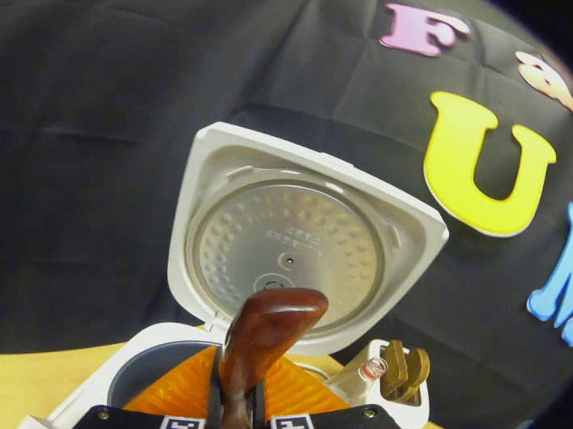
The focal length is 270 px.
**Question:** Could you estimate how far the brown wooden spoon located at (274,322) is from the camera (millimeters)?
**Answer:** Roughly 73 mm from the viewpoint.

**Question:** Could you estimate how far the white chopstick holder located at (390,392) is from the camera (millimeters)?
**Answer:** Roughly 249 mm from the viewpoint.

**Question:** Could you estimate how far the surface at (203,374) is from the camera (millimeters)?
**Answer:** Roughly 92 mm from the viewpoint.

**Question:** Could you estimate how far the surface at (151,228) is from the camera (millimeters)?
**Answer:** Roughly 662 mm from the viewpoint.

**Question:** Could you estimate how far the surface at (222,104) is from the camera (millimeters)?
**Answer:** Roughly 699 mm from the viewpoint.

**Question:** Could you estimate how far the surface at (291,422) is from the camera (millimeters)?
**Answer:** Roughly 59 mm from the viewpoint.

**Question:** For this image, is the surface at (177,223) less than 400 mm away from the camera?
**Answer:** yes

